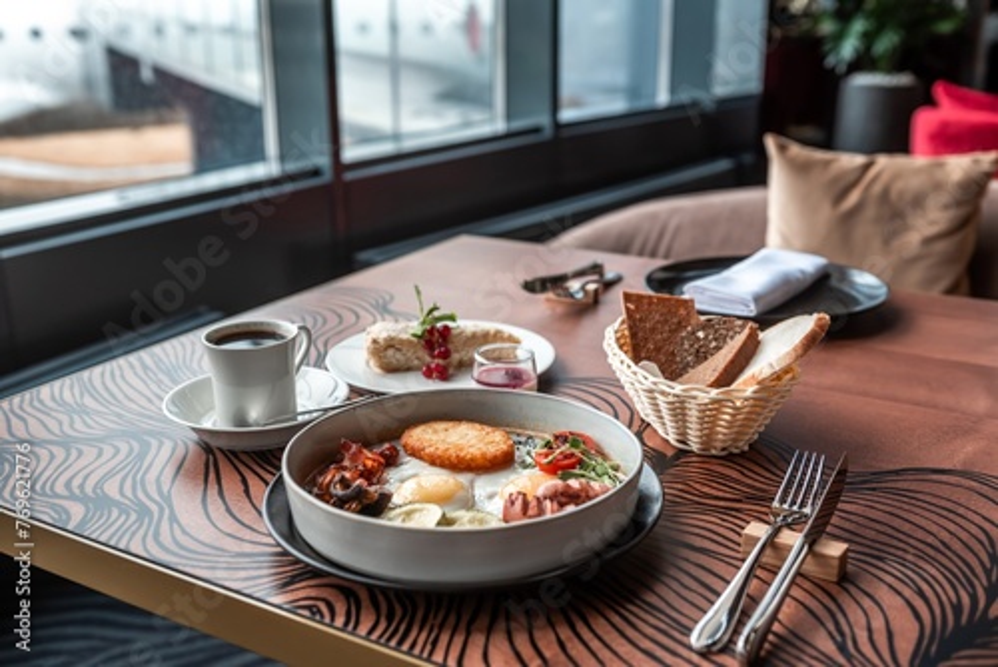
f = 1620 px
Give the depth of the white bowl relative to the camera. I need it in centimetres.
Answer:
100.3 centimeters
Distance from camera: which is greater, the white plate at column 416, row 380 or the silver fork?
Answer:
The white plate
Is the white saucer less than 50 centimeters away from where the picture was taken? (Y/N)
Answer:
N
